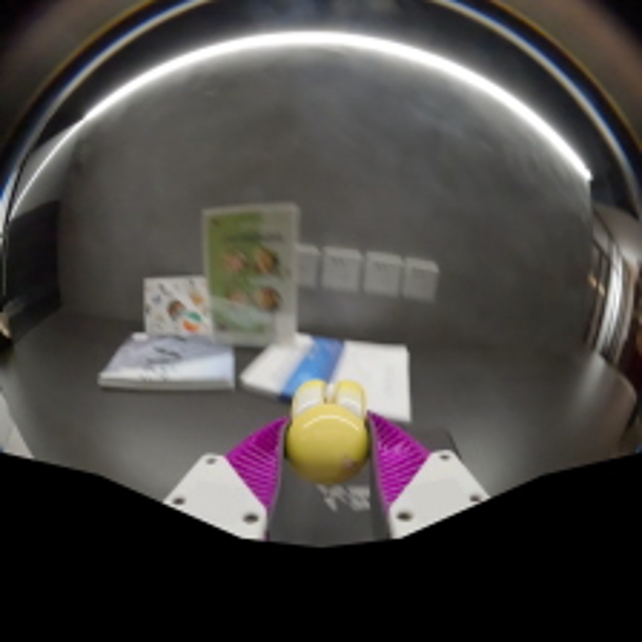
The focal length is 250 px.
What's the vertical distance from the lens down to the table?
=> 11.3 inches
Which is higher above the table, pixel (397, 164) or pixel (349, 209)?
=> pixel (397, 164)
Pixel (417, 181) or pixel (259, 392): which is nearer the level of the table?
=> pixel (259, 392)
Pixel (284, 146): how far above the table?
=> 19.3 inches
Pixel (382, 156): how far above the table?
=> 19.4 inches
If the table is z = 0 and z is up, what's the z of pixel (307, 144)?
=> 19.7 inches
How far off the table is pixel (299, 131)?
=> 21.1 inches
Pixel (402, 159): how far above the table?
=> 19.6 inches
